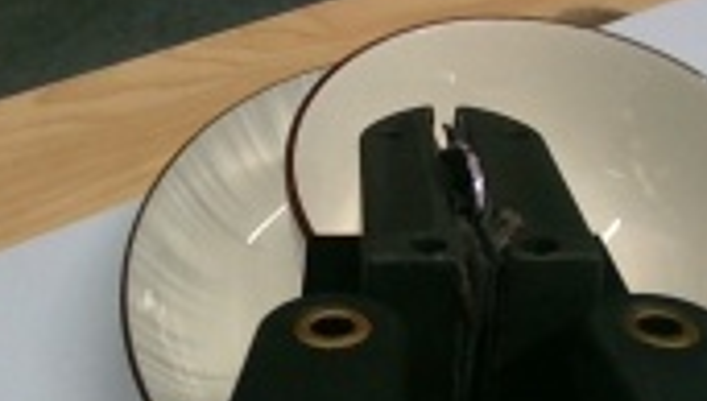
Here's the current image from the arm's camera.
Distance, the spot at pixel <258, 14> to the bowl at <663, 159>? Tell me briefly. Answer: Around 1318 millimetres, point to point.
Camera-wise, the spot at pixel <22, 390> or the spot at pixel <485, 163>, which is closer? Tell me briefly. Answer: The spot at pixel <485, 163>, it seems.
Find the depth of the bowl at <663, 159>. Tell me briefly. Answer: Maybe 225 millimetres.
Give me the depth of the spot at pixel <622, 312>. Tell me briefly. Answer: Maybe 76 millimetres.
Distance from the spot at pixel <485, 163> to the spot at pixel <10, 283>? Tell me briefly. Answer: They're about 197 millimetres apart.
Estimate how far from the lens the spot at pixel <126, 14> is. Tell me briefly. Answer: 1468 millimetres or so.
